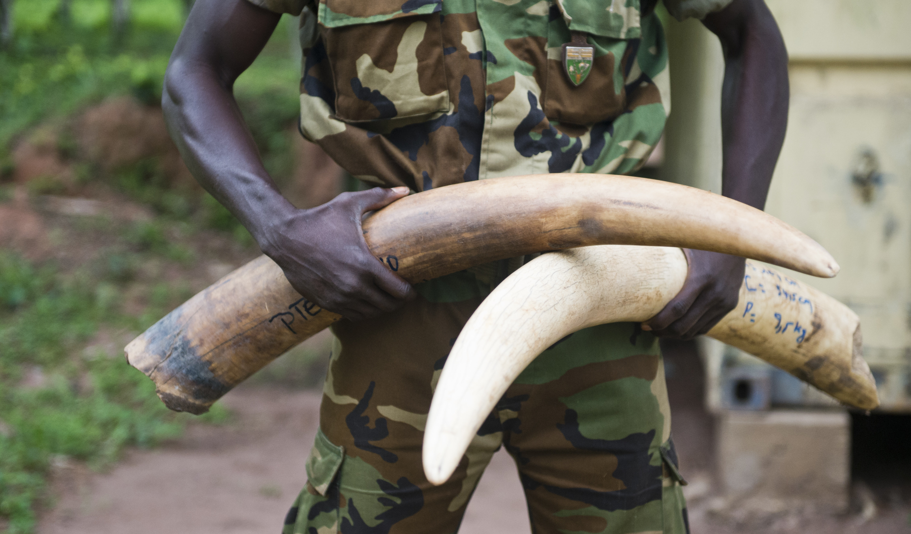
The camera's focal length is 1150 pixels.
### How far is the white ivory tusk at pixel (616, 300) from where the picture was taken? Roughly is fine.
It's 142 cm away.

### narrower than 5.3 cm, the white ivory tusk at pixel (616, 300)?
no

